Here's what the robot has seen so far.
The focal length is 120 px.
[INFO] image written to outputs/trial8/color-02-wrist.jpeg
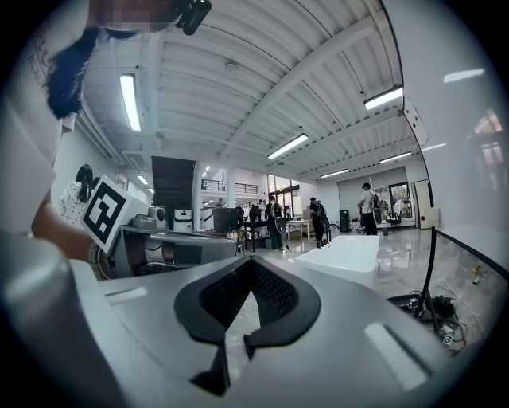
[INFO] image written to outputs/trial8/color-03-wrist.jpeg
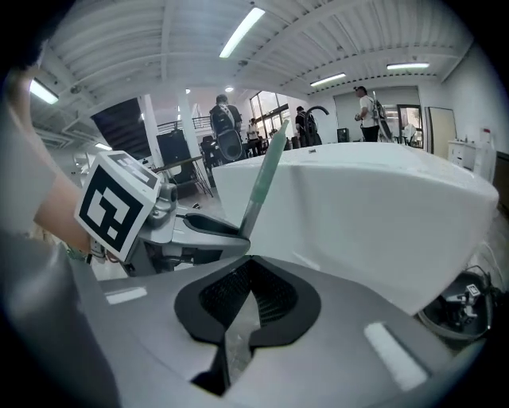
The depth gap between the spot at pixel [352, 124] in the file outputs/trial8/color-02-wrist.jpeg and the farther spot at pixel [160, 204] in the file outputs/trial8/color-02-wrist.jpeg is 1.30 meters.
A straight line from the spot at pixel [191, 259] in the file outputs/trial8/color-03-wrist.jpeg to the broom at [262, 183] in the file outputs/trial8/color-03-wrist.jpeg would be 0.12 meters long.
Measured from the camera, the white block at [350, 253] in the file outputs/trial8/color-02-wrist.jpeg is 1.04 meters away.
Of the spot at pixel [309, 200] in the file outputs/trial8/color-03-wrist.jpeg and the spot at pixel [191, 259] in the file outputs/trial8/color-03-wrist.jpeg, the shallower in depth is the spot at pixel [191, 259] in the file outputs/trial8/color-03-wrist.jpeg.
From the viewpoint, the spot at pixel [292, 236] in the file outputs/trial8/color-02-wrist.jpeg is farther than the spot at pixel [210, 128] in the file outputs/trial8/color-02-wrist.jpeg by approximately 2.34 meters.
